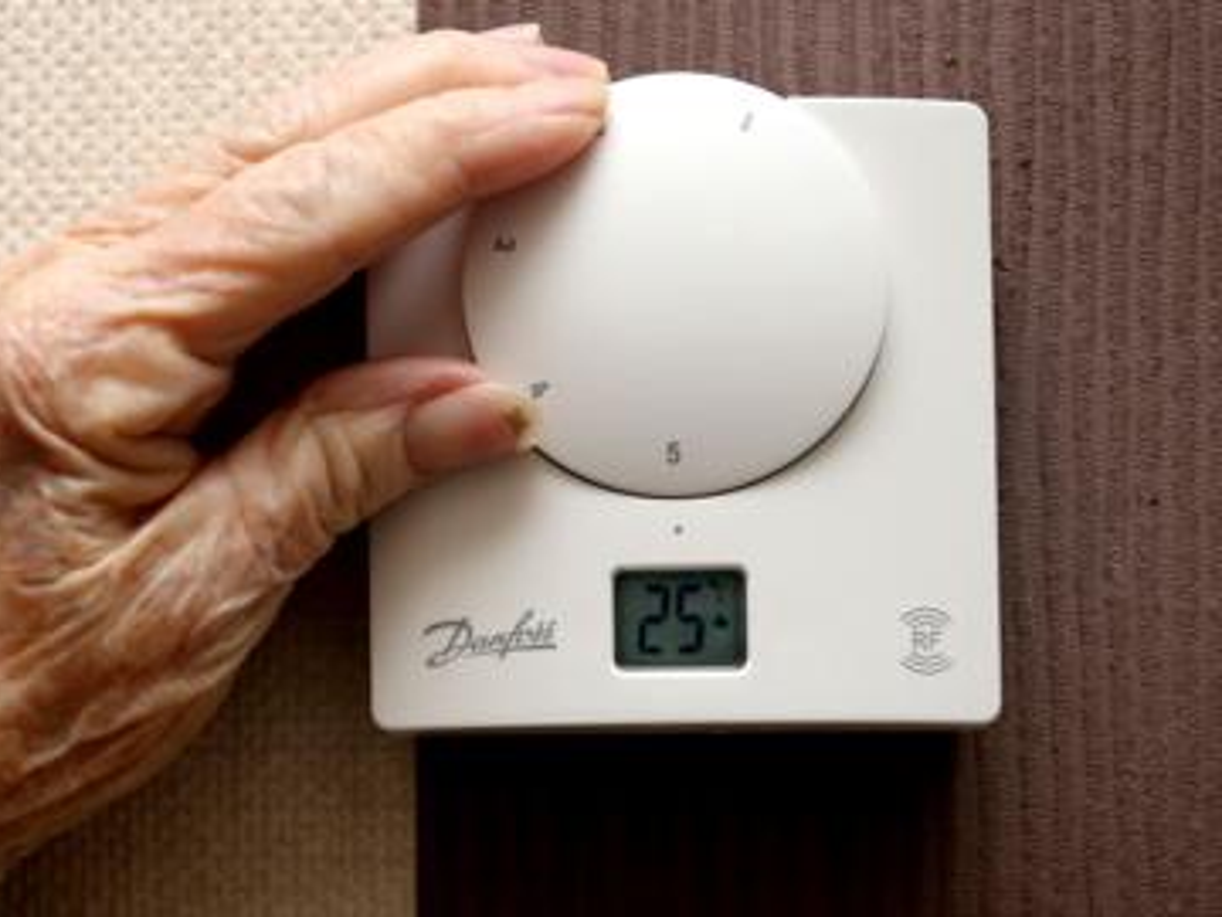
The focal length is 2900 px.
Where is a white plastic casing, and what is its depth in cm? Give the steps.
Location: (734, 416)
Endpoints: (463, 728), (938, 103)
Apparent size = √((938 - 463)² + (728 - 103)²) = 785 px
True size ≈ 10.7 cm
Distance from the camera = focal length · true size / apparent size = 2900 · 10.7 / 785 = 39.5 cm
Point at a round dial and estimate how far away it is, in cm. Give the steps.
Location: (683, 290)
Endpoints: (541, 429), (843, 147)
Apparent size = √((843 - 541)² + (429 - 147)²) = 413 px
True size ≈ 5.6 cm
Distance from the camera = focal length · true size / apparent size = 2900 · 5.6 / 413 = 39.3 cm
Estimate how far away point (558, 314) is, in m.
0.39
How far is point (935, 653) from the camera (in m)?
0.40
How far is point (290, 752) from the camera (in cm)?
42.3
